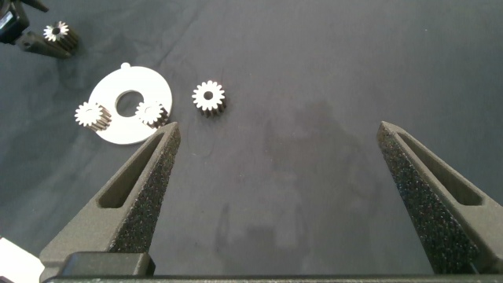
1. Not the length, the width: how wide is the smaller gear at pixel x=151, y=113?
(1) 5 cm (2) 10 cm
1
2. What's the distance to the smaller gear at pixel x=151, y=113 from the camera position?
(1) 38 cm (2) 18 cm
1
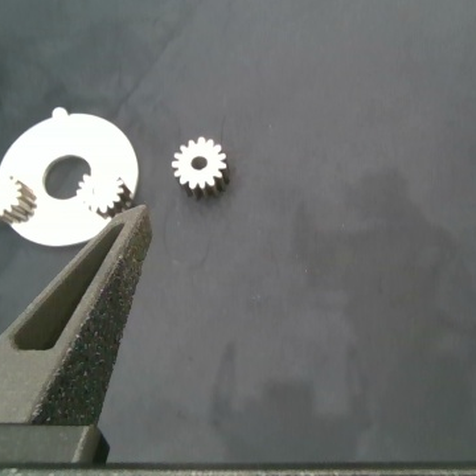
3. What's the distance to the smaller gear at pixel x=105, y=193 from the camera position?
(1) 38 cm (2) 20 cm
1
